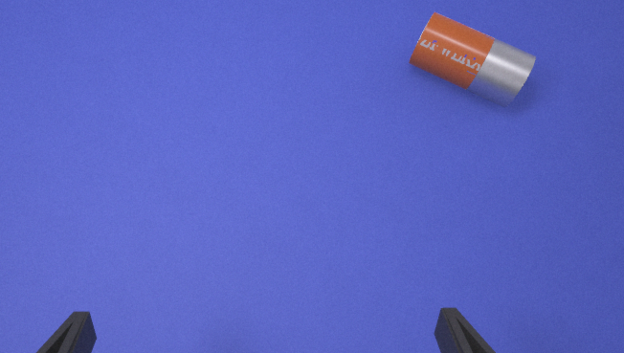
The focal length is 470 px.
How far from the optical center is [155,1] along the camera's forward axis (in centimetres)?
24.3

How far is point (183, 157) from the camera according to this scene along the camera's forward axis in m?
0.213

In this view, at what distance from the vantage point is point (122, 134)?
0.215 meters

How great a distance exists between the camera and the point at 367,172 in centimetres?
21.6

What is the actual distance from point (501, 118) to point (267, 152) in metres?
0.113

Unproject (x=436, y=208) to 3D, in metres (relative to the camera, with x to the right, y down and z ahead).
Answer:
(0.055, 0.014, 0.212)

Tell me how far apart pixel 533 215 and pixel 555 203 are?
13 millimetres

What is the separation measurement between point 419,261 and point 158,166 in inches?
4.81

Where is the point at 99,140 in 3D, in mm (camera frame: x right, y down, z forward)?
(-98, -17, 214)

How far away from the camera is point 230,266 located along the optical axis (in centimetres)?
19.7

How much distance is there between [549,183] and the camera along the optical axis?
0.721 ft

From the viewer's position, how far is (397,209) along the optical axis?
21.1 cm

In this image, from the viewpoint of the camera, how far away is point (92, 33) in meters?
0.234

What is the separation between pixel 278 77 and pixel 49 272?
134 millimetres
